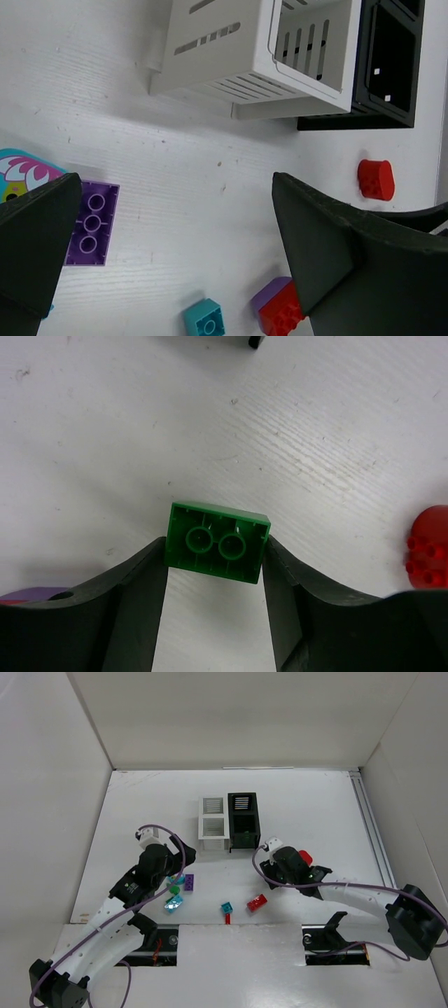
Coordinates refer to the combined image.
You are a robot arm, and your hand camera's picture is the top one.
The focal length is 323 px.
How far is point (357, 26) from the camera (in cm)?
24.7
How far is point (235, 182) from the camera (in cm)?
35.0
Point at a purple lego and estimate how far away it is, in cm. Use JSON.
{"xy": [92, 221], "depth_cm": 24.9}
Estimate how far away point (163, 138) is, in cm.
30.1
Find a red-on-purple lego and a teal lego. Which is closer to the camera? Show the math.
Red-on-purple lego: pixel (281, 311), depth: about 34.1 cm
Teal lego: pixel (206, 320), depth: about 30.7 cm
Compare the depths: 30.7 < 34.1
Answer: teal lego
